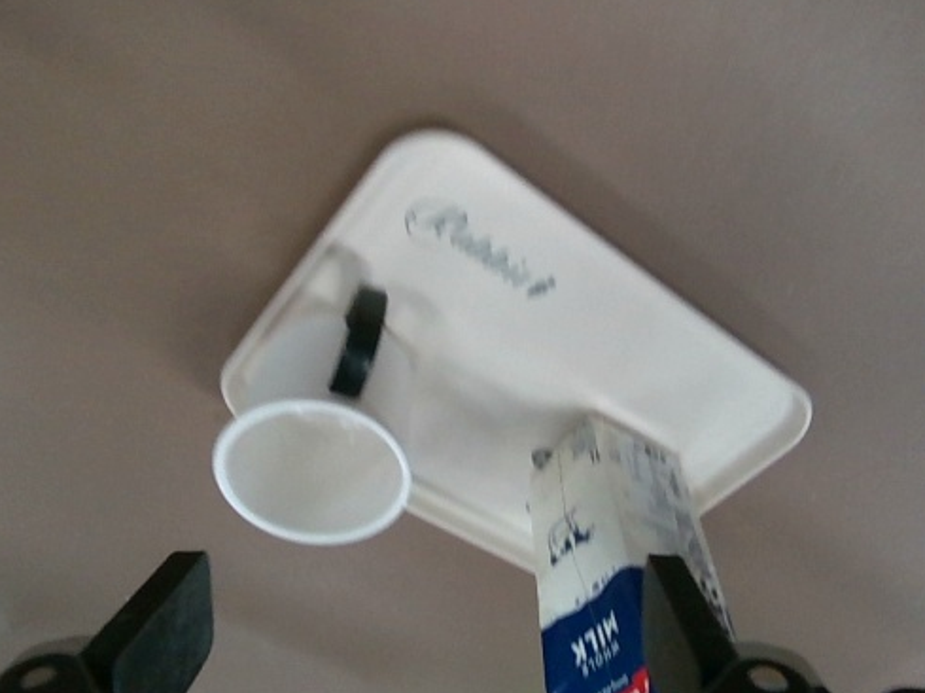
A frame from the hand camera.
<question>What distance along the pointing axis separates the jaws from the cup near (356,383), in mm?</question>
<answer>In the pointing direction, the distance still to close between the jaws and the cup near (356,383) is 179 mm.</answer>
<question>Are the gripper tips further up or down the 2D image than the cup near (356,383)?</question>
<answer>In the 2D image, the gripper tips appear further down.</answer>
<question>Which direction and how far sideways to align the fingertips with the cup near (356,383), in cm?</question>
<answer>Laterally, the cup near (356,383) lies away from the gripper tips by 4.4 cm to the left.</answer>
